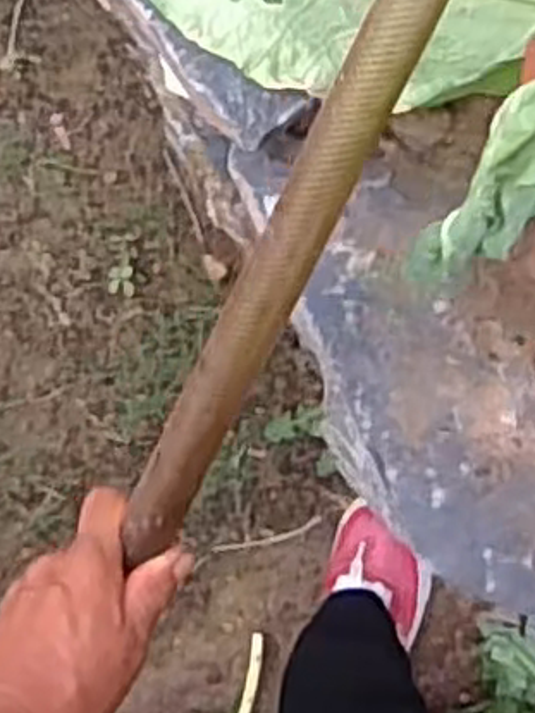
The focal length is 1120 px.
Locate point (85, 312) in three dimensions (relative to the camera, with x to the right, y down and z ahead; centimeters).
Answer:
(-19.8, -5.0, 125.1)

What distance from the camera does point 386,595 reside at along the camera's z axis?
1.133m

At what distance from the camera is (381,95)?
1.427 feet

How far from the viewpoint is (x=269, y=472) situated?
1.231 meters

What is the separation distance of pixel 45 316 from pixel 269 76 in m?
0.787

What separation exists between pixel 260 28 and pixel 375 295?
144mm

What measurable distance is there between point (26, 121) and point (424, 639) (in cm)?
69.2

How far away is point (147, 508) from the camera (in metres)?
0.550

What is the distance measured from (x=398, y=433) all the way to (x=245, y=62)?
204 millimetres

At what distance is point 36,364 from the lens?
1.268m

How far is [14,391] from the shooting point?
127.4cm

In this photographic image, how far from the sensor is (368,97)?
435mm

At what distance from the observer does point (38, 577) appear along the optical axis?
552mm

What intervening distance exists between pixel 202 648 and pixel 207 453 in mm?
750

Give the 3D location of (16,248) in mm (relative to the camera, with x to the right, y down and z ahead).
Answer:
(-274, -120, 1249)

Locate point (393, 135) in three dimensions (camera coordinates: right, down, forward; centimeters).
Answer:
(6.4, -11.4, 56.5)

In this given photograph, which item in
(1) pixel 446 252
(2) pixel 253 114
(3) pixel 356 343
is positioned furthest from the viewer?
(3) pixel 356 343

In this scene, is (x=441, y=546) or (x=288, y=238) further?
(x=441, y=546)

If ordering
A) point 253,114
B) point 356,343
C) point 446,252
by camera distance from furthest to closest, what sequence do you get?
point 356,343 → point 253,114 → point 446,252

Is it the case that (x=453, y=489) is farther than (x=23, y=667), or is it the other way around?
(x=453, y=489)

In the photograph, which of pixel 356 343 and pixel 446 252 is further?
pixel 356 343

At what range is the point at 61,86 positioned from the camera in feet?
4.011

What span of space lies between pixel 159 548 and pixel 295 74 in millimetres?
236
